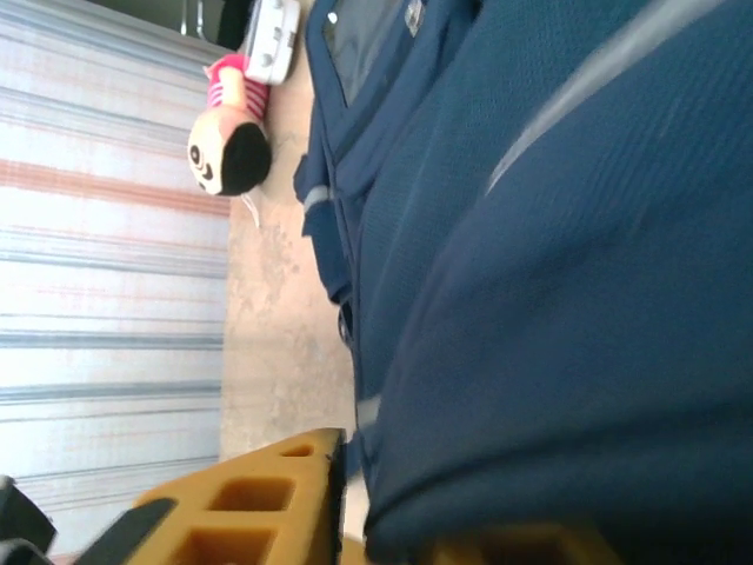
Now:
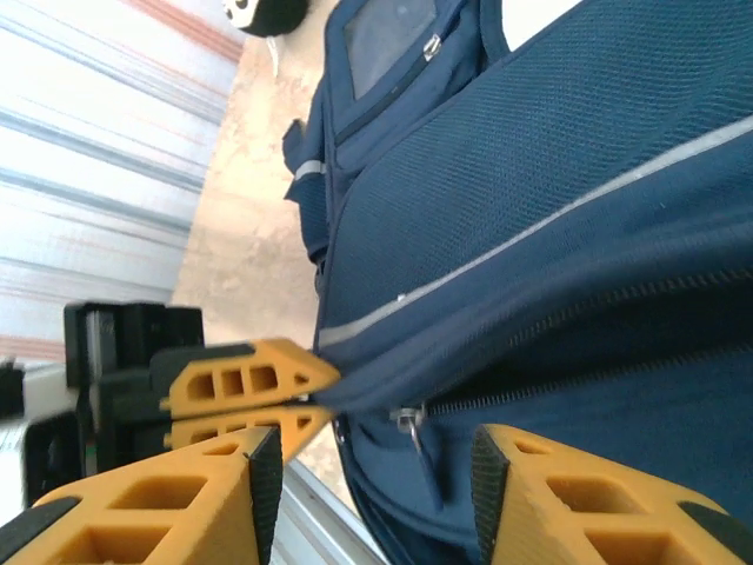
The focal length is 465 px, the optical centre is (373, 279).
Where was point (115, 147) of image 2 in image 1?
[134, 332]
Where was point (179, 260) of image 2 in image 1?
[218, 420]
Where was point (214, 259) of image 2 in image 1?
[245, 422]
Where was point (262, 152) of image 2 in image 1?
[264, 302]
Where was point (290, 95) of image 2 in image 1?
[273, 243]
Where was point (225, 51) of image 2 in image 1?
[216, 209]
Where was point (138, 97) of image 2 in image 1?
[145, 278]
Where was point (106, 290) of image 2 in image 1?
[154, 474]
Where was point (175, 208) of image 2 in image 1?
[204, 372]
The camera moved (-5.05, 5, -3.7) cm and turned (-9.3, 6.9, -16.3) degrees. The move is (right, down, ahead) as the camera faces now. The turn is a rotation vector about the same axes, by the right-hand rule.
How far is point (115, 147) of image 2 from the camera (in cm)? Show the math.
In image 1: (134, 332)
Lens distortion: small
Corrected for the turn = (134, 332) rotated by (9.3, -6.9, 16.3) degrees = (62, 175)
Parallax in x = 62 - 115 = -53 px
Pixels from centre = 62 - 373 = -311 px
Depth = (focal length × move right - pixels from centre × move ahead) / parallax = (465 × (-5.05) - (-311) × (-3.7)) / (-53) = (-2348.25 - 1150.7) / (-53) = -3498.95 / (-53) = 66.0 cm
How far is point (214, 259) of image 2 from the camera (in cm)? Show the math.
In image 1: (245, 422)
Lens distortion: small
Corrected for the turn = (245, 422) rotated by (9.3, -6.9, 16.3) degrees = (162, 298)
Parallax in x = 162 - 214 = -52 px
Pixels from centre = 162 - 373 = -211 px
Depth = (focal length × move right - pixels from centre × move ahead) / parallax = (465 × (-5.05) - (-211) × (-3.7)) / (-52) = (-2348.25 - 780.7) / (-52) = -3128.95 / (-52) = 60.2 cm
